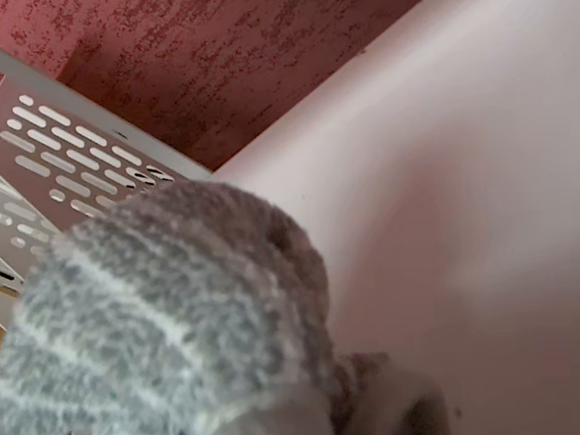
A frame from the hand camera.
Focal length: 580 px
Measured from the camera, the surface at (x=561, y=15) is 5.4 inches away.
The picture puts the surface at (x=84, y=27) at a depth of 18.1 inches.
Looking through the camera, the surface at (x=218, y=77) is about 19.7 inches away.
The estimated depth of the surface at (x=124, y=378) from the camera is 3.4 inches.
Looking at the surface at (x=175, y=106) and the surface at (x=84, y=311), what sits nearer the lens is the surface at (x=84, y=311).
